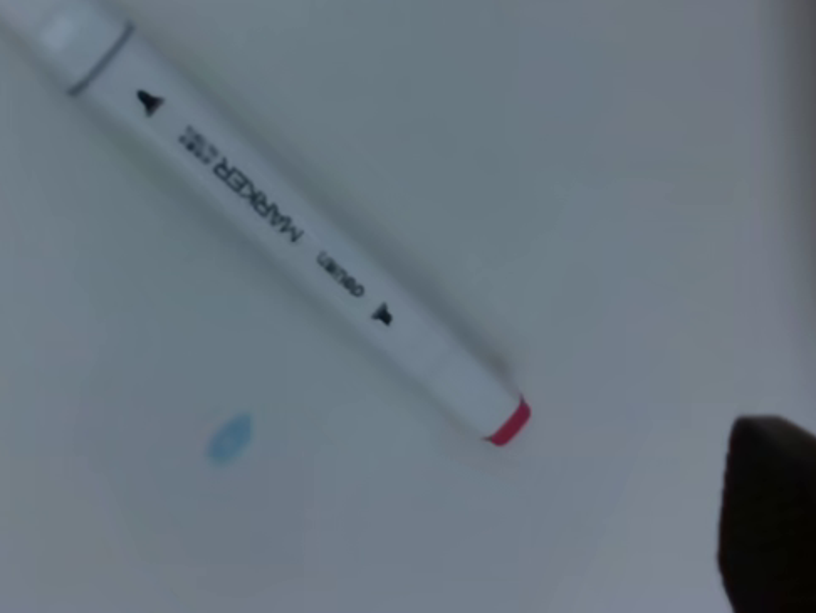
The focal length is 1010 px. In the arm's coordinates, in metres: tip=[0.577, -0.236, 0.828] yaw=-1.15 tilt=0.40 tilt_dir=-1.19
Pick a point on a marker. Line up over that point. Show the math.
Marker: at (86, 42)
Spot straight below the gripper: (142, 207)
Error right in the picture ≈ -0.010 m
Error up in the picture ≈ 0.035 m
Picture right, in the arm's axes = (cos(yaw), sin(yaw)) = (cos(-1.15), sin(-1.15)) = (0.408, -0.913)
Picture up, in the arm's axes = (-sin(yaw), cos(yaw)) = (0.913, 0.408)
Move = error right × picture right + error up × picture up = -0.010 × (0.408, -0.913) + 0.035 × (0.913, 0.408) = (0.028, 0.023) m
Goal = tip + move = (0.577, -0.236) + (0.028, 0.023) = (0.605, -0.213) m
Length of the move = √(0.028² + 0.023²) = 0.036 m
Lined up before moving (within 0.02 m)? 0.036 ≥ 0.02, so no
